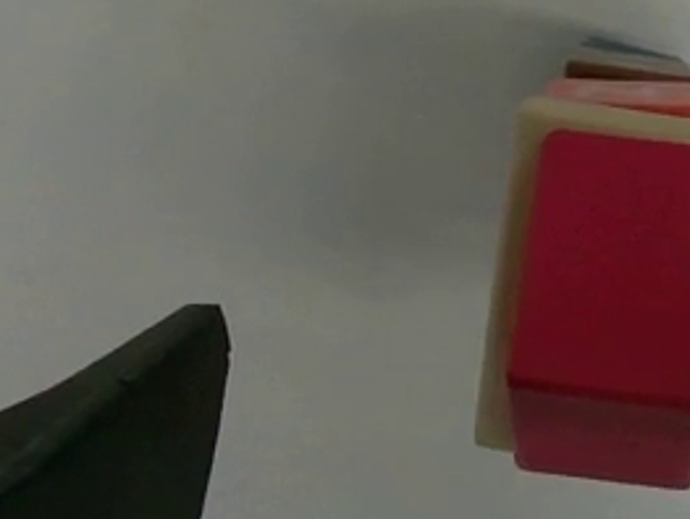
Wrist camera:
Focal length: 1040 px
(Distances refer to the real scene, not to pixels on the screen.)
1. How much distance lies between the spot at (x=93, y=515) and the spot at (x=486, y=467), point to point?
0.253 m
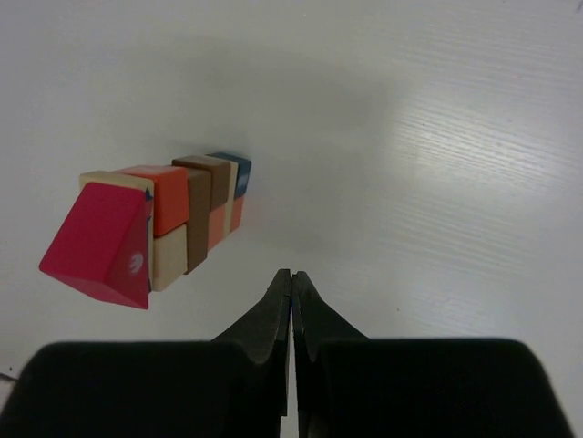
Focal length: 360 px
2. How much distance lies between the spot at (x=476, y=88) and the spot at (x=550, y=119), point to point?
0.055 m
